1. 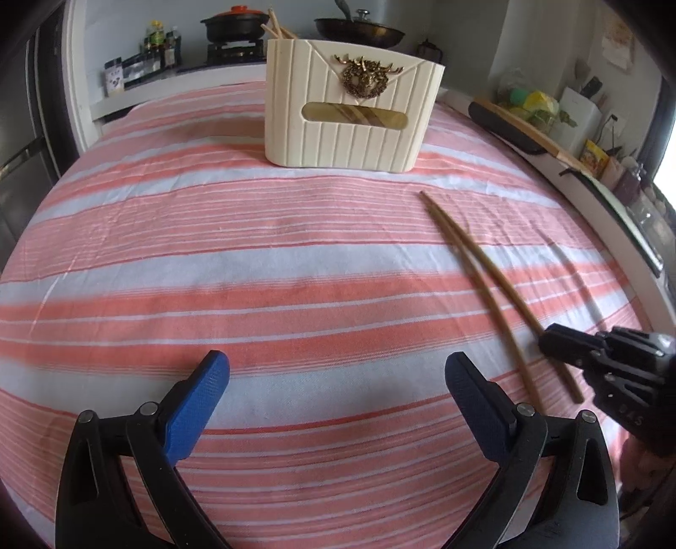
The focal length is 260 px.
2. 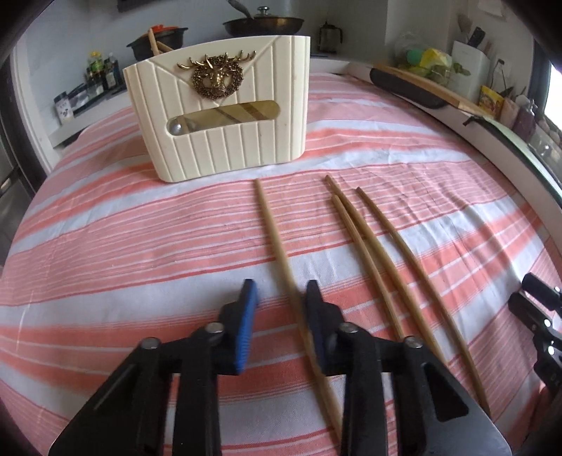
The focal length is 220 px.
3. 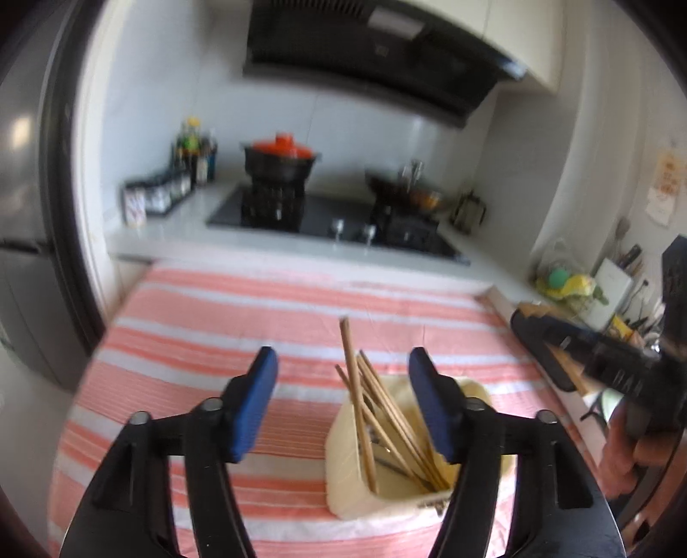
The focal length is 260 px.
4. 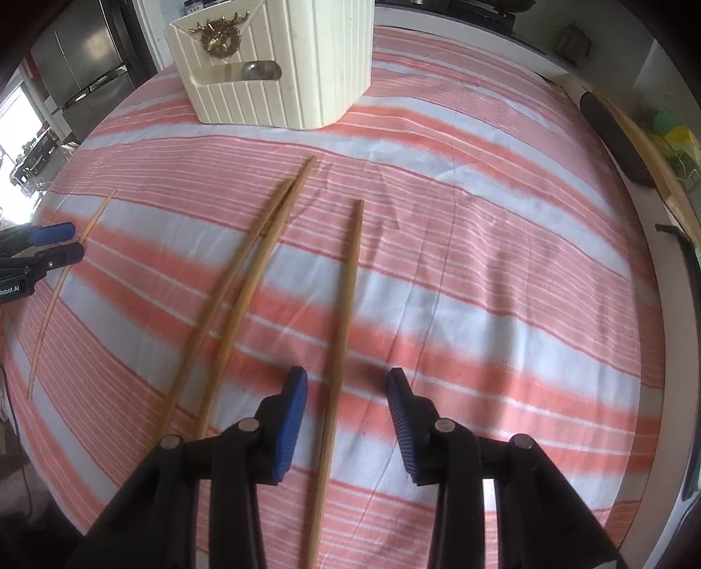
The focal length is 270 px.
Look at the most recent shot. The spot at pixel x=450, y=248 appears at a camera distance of 146 mm.
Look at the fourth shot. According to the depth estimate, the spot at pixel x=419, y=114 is 188 mm from the camera.
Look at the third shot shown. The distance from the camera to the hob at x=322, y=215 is 788 mm.
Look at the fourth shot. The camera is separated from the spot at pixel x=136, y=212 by 161 mm.
